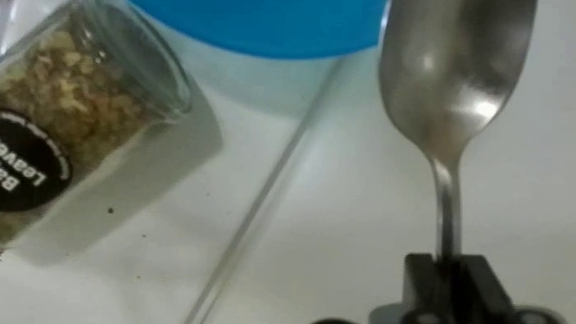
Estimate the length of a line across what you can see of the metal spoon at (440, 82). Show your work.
Physical size ≈ 3.7 cm
Edge pixels: (378, 70), (508, 97)
Size in the image = √((508 - 378)² + (97 - 70)²) = 133 px
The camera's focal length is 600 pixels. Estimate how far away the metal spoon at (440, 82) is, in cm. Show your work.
Distance from the camera = focal length · physical size / size in the image = 600 · 3.7 / 133 = 16.7 cm
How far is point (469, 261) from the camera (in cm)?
16.0
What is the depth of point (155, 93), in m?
0.17
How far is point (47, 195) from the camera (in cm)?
17.2
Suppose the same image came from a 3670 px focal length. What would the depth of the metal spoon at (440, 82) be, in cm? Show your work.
Distance from the camera = focal length · physical size / size in the image = 3670 · 3.7 / 133 = 102.1 cm
